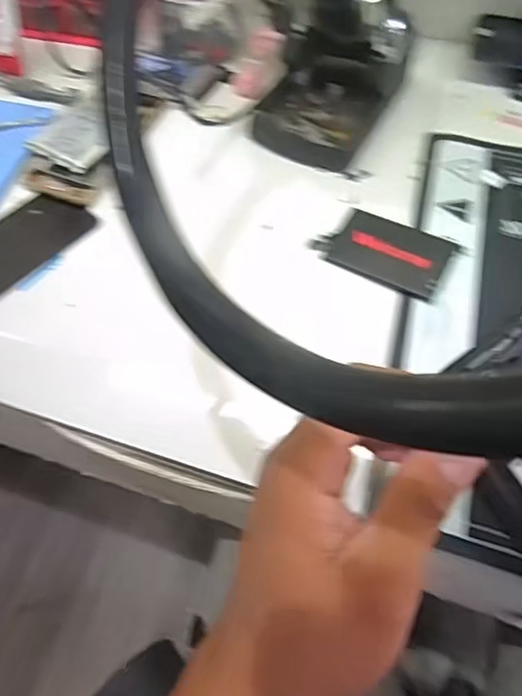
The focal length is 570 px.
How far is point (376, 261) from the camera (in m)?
0.430
